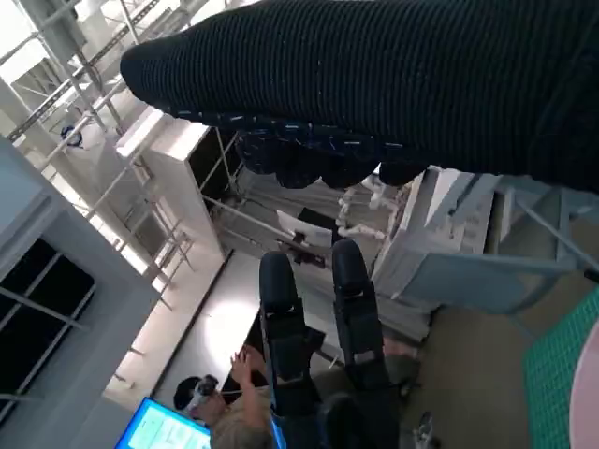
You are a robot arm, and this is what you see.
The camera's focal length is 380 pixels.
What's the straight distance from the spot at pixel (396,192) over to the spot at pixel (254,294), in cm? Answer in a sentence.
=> Measured in 3D, the distance from the spot at pixel (396,192) to the spot at pixel (254,294) is 195.9 cm.
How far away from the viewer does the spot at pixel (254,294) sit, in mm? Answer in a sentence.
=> The camera is separated from the spot at pixel (254,294) by 4352 mm.
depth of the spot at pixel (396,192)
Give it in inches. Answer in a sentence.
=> Seen from the camera, the spot at pixel (396,192) lies at a depth of 151.2 in.
